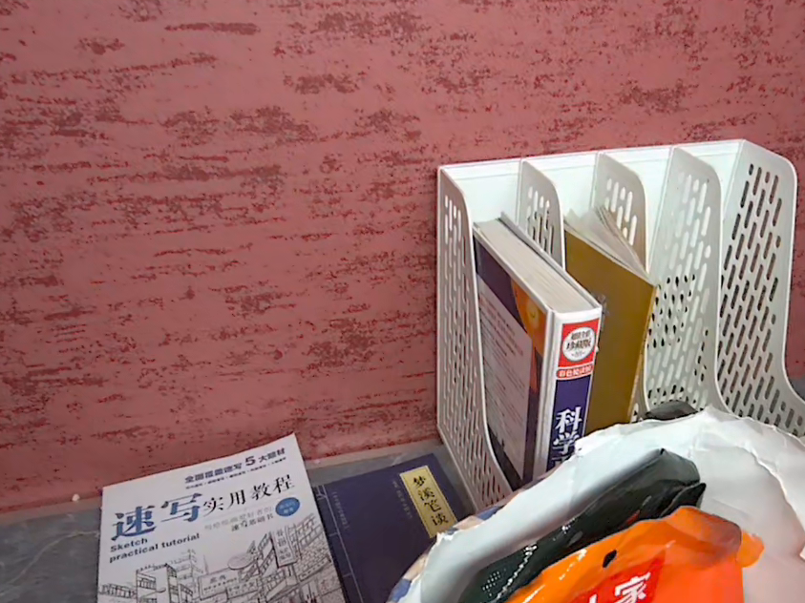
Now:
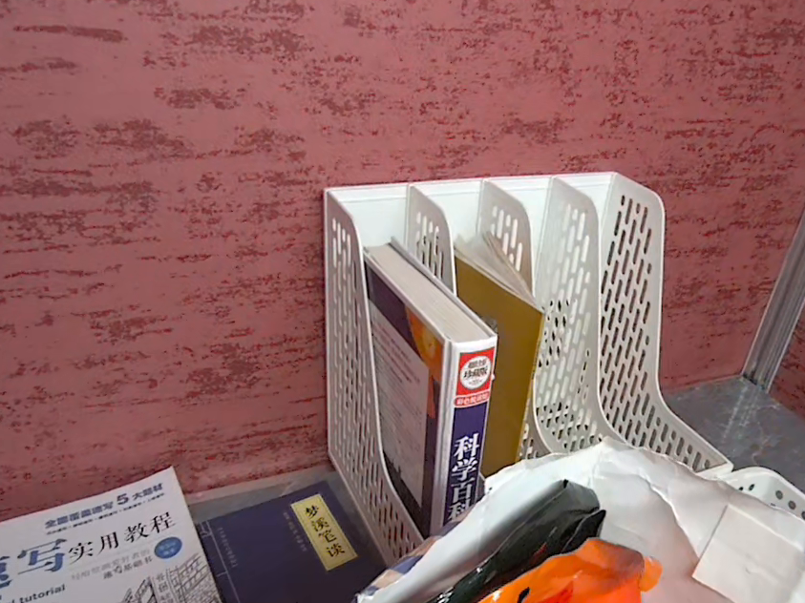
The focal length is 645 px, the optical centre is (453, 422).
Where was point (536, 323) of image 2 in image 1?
[647, 297]
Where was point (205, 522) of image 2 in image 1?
[321, 486]
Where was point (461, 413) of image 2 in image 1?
[563, 386]
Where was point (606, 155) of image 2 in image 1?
[734, 122]
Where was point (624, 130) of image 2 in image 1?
[754, 93]
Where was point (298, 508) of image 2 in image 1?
[406, 477]
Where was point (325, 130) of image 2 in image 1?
[439, 108]
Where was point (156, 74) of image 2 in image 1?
[285, 63]
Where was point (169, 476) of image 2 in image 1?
[291, 442]
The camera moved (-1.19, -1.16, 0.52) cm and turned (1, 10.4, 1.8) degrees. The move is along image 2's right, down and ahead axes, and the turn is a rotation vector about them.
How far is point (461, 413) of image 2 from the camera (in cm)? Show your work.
In image 1: (563, 386)
Lens distortion: small
Corrected for the turn = (563, 386) rotated by (-1, -10.4, -1.8) degrees = (444, 396)
Shift in x = 444 − 461 = -17 px
Pixels from centre = 444 − 453 = -9 px
Depth = (focal length × move right − pixels from centre × move ahead) ÷ shift = (645 × (-1.19) − (-9) × 0.52) ÷ (-17) = (-767.55 − (-4.68)) ÷ (-17) = -762.87 ÷ (-17) = 44.9 cm
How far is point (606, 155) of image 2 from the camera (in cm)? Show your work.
In image 1: (734, 122)
Lens distortion: small, but non-square pixels can throw off triangulation
Depth ≈ 67.6 cm
